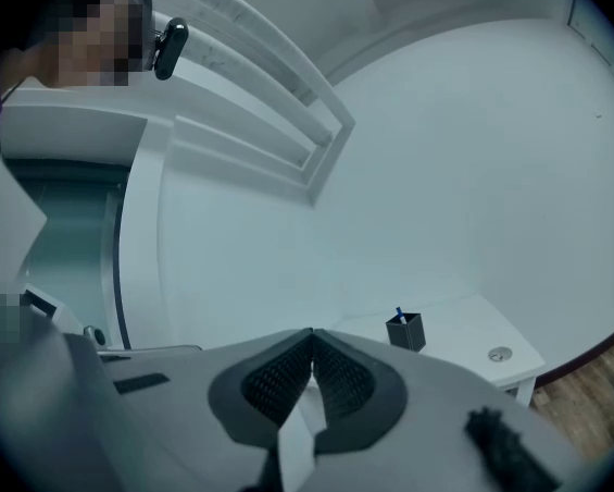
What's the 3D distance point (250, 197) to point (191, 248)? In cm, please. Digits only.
39.6
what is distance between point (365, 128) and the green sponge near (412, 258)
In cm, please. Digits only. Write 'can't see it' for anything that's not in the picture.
can't see it
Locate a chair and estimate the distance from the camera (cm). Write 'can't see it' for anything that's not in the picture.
can't see it
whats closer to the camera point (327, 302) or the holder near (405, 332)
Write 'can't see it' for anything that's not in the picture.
holder near (405, 332)
